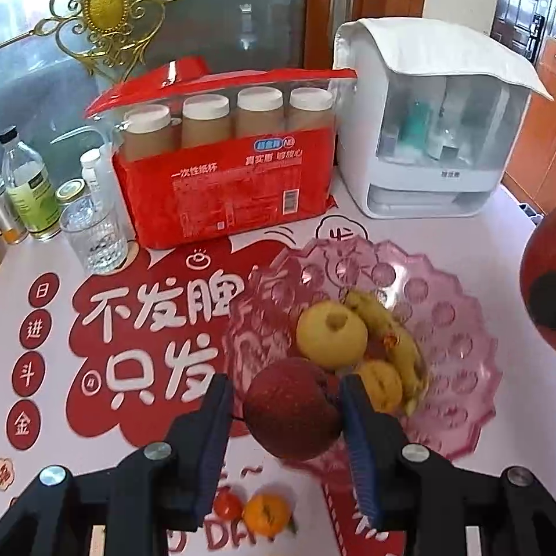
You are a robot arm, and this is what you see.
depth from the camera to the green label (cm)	43.5
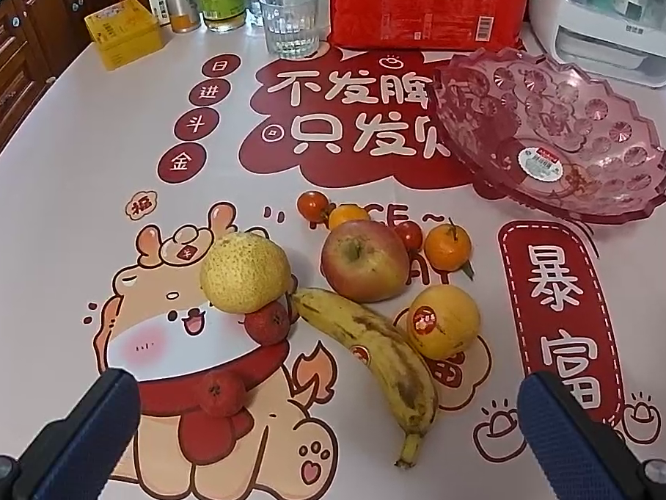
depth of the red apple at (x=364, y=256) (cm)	32.4
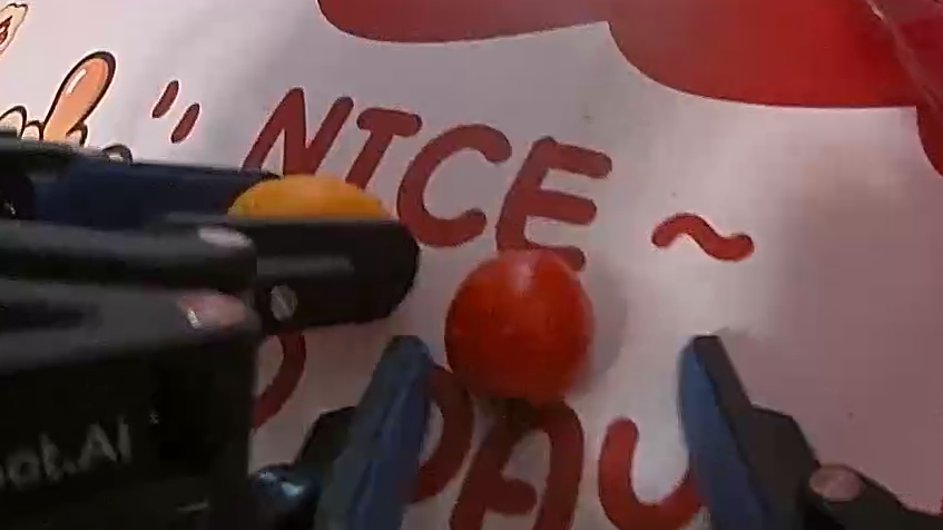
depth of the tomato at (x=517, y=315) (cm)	11.2
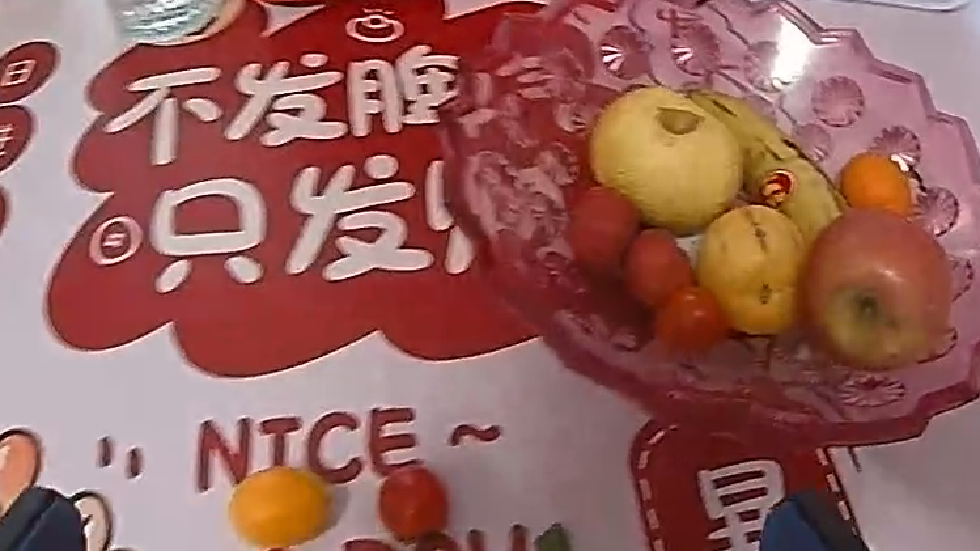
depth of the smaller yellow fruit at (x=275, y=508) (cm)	27.5
